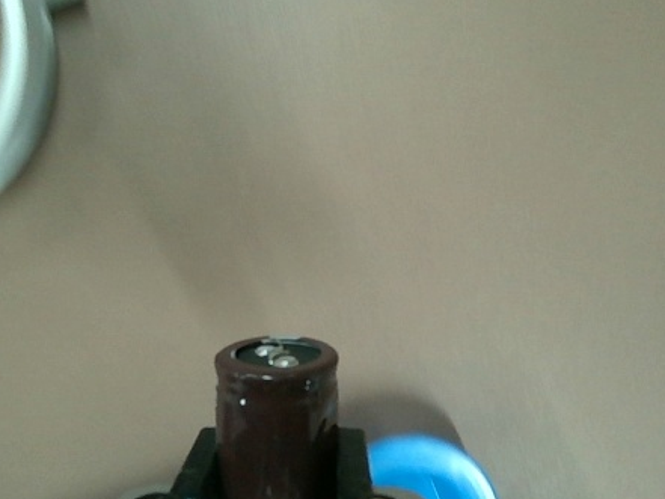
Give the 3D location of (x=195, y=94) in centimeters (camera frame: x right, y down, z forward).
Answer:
(-6.4, -7.2, 27.0)

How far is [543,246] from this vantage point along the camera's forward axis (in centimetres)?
27.0

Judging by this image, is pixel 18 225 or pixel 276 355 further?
pixel 18 225

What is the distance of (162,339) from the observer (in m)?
0.28

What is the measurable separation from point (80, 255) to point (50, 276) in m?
0.02

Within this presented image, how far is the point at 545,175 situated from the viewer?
269mm

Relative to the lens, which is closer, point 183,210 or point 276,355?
point 276,355

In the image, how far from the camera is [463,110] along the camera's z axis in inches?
10.55

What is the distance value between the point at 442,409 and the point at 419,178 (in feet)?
0.36

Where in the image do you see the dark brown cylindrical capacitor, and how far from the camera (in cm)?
(275, 422), 12.9 cm

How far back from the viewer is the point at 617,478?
275mm

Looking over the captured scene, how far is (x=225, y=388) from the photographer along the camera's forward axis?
133mm

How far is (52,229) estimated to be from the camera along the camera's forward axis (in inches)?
10.84

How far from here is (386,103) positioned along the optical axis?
26.9 centimetres

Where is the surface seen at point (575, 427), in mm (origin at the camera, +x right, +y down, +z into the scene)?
(114, 84, 274)

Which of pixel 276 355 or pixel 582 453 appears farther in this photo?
pixel 582 453

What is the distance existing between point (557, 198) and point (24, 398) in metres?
0.27

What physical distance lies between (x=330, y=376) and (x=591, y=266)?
0.18 metres
